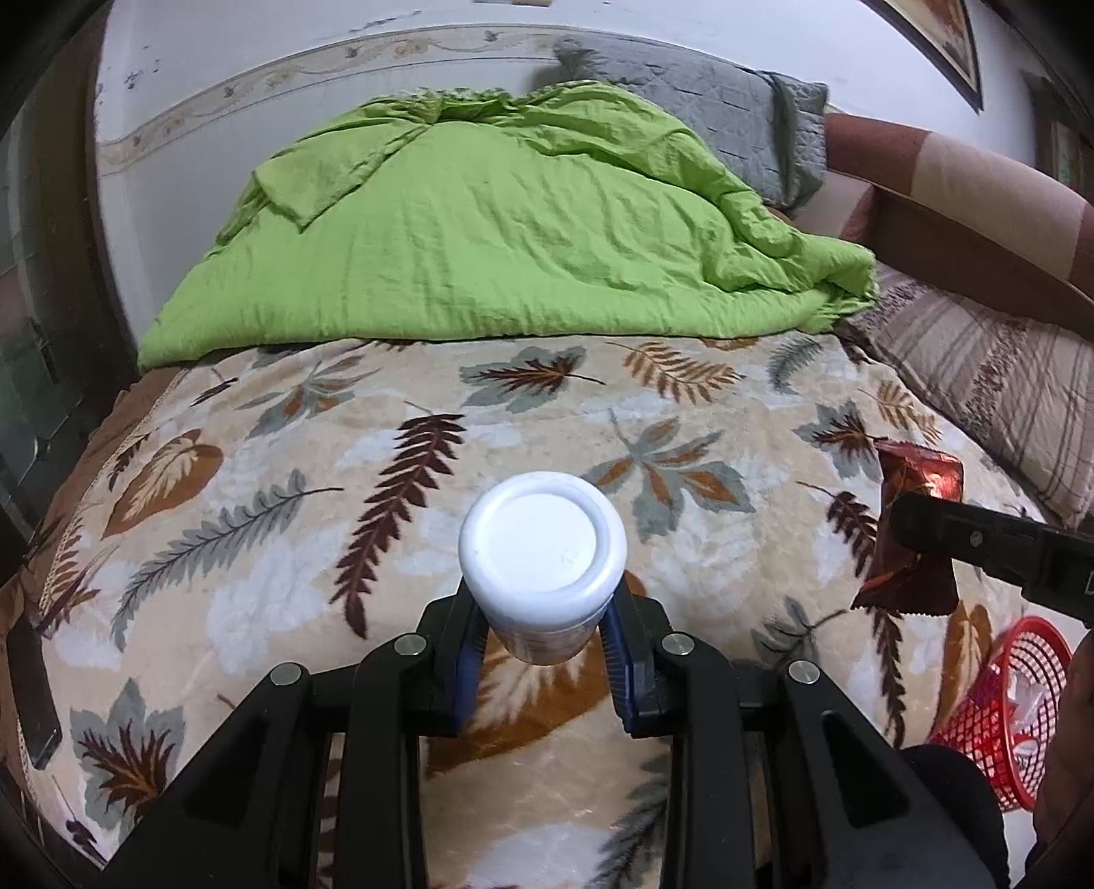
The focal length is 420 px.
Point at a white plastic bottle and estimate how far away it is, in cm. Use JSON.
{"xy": [541, 546], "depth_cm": 6.9}
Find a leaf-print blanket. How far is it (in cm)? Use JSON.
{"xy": [273, 519], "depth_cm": 27.4}
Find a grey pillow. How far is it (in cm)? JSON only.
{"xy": [725, 115], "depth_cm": 63.2}
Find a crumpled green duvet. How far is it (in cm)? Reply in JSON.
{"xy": [491, 226], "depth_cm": 54.5}
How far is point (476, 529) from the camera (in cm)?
7.1
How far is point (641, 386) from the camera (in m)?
0.449
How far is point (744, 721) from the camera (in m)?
0.061
